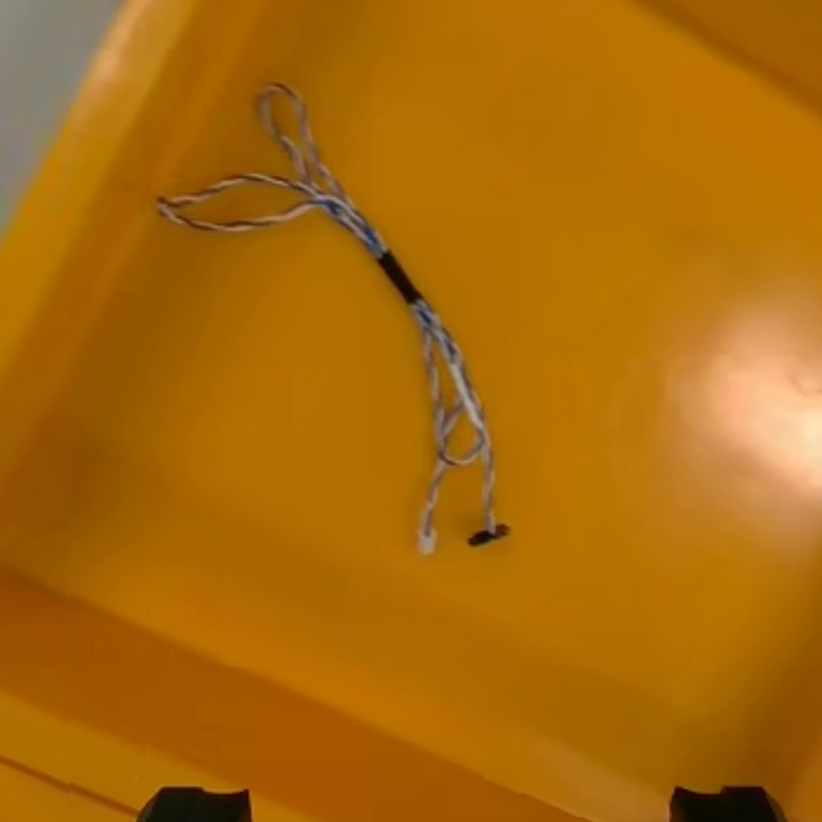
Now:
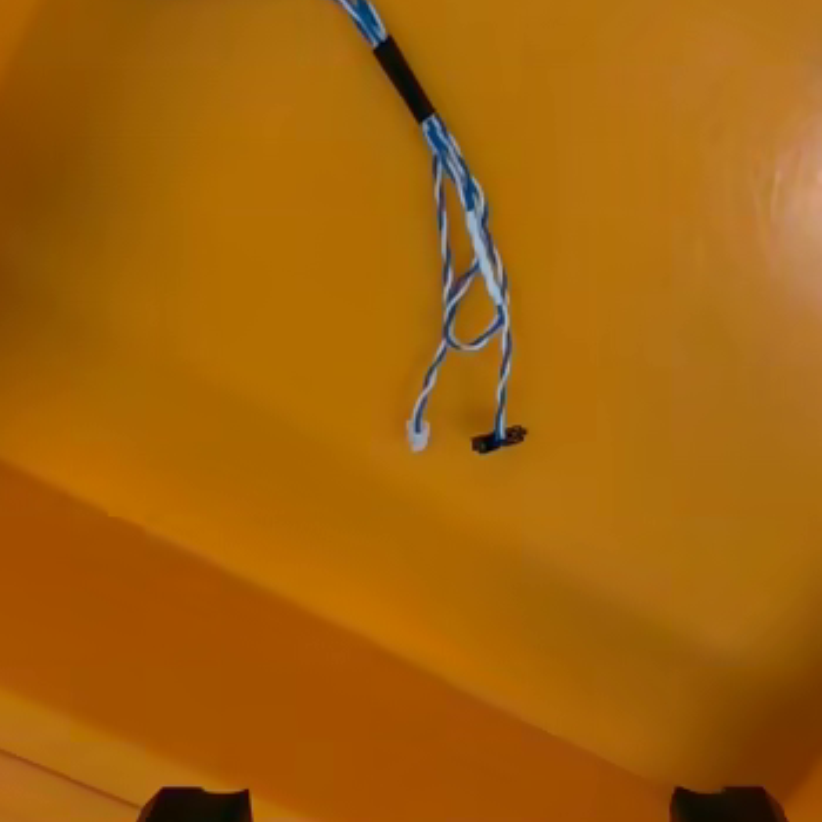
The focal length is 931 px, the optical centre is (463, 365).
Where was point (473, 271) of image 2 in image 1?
[459, 407]
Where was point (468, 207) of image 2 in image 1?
[451, 361]
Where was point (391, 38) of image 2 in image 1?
[390, 251]
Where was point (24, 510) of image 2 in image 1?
[117, 635]
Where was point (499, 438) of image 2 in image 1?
[490, 532]
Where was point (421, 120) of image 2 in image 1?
[412, 303]
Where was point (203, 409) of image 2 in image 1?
[259, 538]
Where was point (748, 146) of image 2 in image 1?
[637, 304]
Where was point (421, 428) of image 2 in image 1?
[430, 533]
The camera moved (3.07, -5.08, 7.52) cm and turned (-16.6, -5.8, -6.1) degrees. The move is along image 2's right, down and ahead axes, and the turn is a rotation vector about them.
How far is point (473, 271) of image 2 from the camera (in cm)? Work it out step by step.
Match in image 1: (459, 407)
Lens distortion: small
With the camera's turn undone = (459, 407) rotated by (16.6, 5.8, 6.1) degrees = (565, 137)
Parallax in y = 137 − 271 = -134 px
Pixels from centre = 137 − 365 = -228 px
Depth = (focal length × move down − pixels from centre × move ahead) / parallax = (931 × (-5.08) − (-228) × 7.52) / (-134) = (-4729.48 − (-1714.56)) / (-134) = -3014.92 / (-134) = 22.5 cm
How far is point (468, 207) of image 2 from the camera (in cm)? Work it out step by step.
Match in image 1: (451, 361)
Lens distortion: small
With the camera's turn undone = (451, 361) rotated by (16.6, 5.8, 6.1) degrees = (563, 87)
Parallax in y = 87 − 207 = -120 px
Pixels from centre = 87 − 365 = -278 px
Depth = (focal length × move down − pixels from centre × move ahead) / parallax = (931 × (-5.08) − (-278) × 7.52) / (-120) = (-4729.48 − (-2090.56)) / (-120) = -2638.92 / (-120) = 22.0 cm
